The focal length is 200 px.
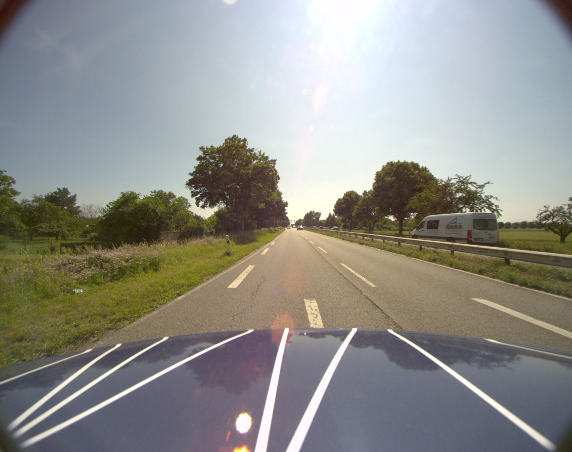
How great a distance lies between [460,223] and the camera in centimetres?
1435

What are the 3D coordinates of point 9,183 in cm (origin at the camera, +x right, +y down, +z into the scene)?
(-4716, -752, 3415)

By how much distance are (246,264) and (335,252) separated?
18.9 feet

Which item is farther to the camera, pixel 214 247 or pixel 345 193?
pixel 345 193

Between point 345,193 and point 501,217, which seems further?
point 345,193

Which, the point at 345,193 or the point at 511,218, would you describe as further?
the point at 345,193

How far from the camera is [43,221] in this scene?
1309 inches

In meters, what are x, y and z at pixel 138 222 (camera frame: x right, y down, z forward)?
(-13.50, -0.56, 18.19)

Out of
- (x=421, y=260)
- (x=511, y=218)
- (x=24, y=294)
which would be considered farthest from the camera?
(x=511, y=218)

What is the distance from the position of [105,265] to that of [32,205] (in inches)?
1739

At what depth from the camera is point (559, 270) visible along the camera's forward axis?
469 cm

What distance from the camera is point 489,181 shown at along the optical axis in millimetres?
23637

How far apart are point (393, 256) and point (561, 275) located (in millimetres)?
5296

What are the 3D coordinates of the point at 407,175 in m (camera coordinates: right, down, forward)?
(20.42, -8.91, 33.99)

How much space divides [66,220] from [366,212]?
201 feet

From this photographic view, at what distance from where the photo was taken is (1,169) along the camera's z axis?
32937mm

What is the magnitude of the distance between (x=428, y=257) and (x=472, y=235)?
7892 mm

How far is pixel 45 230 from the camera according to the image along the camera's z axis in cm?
2937

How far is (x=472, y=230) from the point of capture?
43.9 feet

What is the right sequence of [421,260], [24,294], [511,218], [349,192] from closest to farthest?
[24,294], [421,260], [511,218], [349,192]

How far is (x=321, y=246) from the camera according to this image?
15.8 meters

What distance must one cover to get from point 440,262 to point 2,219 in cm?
4023

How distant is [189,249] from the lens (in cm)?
1092
